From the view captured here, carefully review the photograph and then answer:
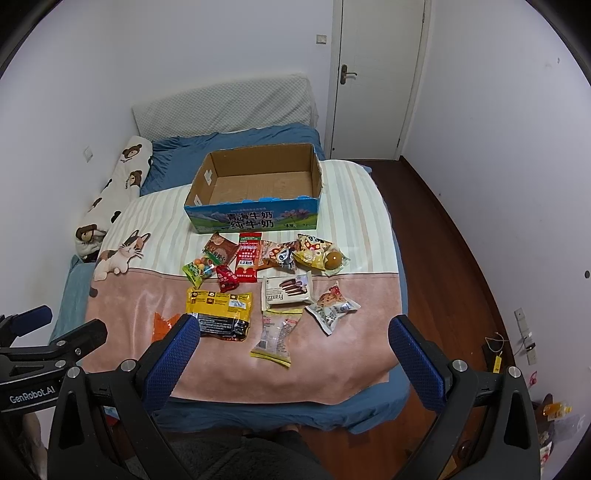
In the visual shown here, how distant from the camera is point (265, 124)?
5.447ft

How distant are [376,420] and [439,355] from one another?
0.839m

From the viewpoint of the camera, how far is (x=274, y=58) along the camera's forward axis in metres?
1.226

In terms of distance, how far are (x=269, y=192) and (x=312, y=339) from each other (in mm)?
447

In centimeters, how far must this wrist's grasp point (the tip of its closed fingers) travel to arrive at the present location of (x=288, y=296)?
36.8

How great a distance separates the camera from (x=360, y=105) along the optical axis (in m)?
1.674

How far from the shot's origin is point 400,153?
2160 mm

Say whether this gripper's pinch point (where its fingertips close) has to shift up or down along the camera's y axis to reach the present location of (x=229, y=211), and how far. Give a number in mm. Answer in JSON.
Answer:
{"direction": "up", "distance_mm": 136}

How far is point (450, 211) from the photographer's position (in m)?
1.633

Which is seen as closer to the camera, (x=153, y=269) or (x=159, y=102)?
(x=153, y=269)

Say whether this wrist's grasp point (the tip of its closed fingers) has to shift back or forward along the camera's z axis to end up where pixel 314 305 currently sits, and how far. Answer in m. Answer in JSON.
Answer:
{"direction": "forward", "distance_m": 0.360}

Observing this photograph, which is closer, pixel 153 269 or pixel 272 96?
pixel 153 269

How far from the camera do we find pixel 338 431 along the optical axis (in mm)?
878

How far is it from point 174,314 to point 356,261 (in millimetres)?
467

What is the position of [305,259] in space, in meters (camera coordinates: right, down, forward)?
(0.024, 0.017, 0.523)

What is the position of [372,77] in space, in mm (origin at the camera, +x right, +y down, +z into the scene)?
(669, -1507, 1439)

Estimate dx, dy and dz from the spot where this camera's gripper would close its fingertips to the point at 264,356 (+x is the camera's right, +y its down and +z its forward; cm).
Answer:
(-6.6, 18.4, 31.2)

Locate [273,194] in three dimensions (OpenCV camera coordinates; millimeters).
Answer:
(-66, -176, 675)

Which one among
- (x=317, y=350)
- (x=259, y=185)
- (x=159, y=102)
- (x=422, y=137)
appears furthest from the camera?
(x=422, y=137)

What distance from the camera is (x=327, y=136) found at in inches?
75.89

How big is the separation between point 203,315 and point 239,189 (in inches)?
16.14

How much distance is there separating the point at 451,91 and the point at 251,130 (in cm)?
169.5

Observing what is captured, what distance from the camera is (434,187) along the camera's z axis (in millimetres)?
1787

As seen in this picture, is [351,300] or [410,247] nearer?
[351,300]

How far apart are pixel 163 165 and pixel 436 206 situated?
231.9 centimetres

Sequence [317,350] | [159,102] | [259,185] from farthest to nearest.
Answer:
1. [159,102]
2. [259,185]
3. [317,350]

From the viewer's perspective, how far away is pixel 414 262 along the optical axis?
1.467m
